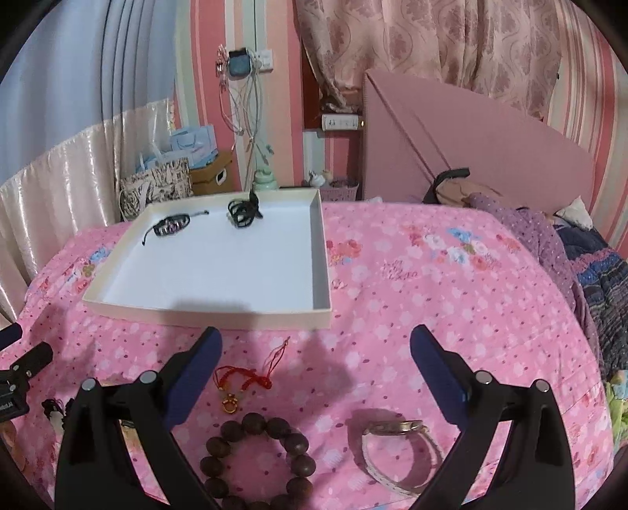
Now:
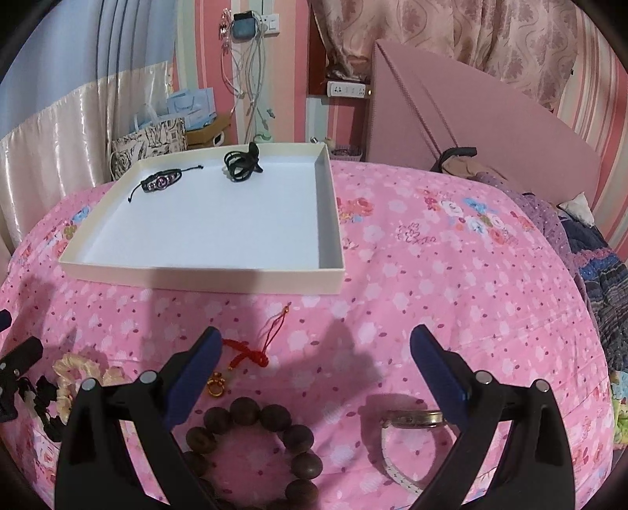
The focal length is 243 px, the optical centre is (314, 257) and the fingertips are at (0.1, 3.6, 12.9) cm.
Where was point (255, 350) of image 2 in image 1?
[261, 375]
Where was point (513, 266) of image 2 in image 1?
[493, 291]
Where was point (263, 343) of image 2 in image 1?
[267, 370]
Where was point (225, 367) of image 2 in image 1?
[238, 389]
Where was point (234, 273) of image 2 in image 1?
[242, 314]
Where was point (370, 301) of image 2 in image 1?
[355, 334]
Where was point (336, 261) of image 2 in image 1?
[325, 301]
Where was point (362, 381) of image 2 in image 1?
[349, 399]
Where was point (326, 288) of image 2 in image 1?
[319, 324]
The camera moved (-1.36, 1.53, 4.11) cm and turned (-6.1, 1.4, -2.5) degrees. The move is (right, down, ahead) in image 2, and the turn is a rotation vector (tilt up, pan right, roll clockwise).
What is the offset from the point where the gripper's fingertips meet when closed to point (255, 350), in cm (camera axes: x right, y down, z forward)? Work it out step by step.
Match in image 1: (261, 375)
Lens distortion: too large to triangulate
Estimated depth ~ 16.4 cm
Right of the camera ~ -4.3 cm
Down from the camera ~ 6.7 cm
Offset = (right, down, depth) - fingertips = (-4.3, 6.7, 16.4) - (0.1, 3.6, 12.9) = (-4.4, 3.1, 3.5) cm
Would closing now pinch that exact spot? no
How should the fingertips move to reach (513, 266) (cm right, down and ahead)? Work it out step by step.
Match in image 1: (493, 291)
Lens distortion: too large to triangulate
Estimated depth ~ 22.1 cm
Right of the camera ~ 24.2 cm
Down from the camera ~ 1.1 cm
Offset = (right, down, depth) - fingertips = (24.2, 1.1, 22.1) - (0.1, 3.6, 12.9) = (24.1, -2.5, 9.2) cm
Would closing now pinch that exact spot? no
